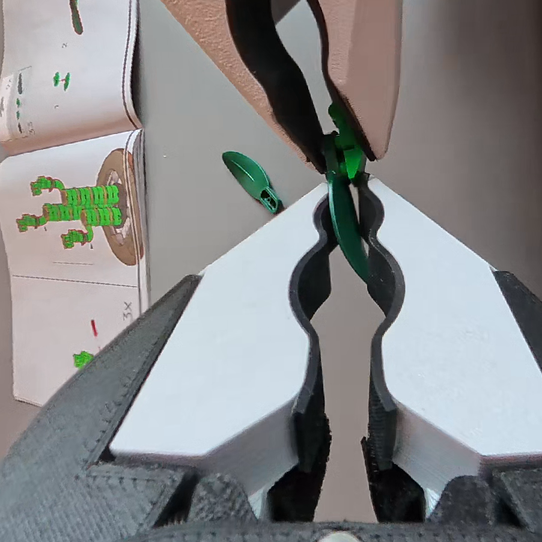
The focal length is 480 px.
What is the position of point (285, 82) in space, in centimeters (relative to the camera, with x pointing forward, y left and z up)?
(12.0, -0.5, 4.9)

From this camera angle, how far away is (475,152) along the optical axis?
0.17 metres

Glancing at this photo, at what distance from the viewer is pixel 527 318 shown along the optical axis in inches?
3.12

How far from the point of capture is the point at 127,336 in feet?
0.29

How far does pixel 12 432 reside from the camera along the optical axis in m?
0.46

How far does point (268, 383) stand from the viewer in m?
0.08

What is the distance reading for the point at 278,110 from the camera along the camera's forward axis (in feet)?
0.39

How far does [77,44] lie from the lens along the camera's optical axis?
1.135 feet

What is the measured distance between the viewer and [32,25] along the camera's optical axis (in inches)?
15.26

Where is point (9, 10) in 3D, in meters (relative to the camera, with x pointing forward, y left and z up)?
(0.409, 0.202, 0.211)

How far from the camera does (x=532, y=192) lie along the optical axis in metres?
0.16
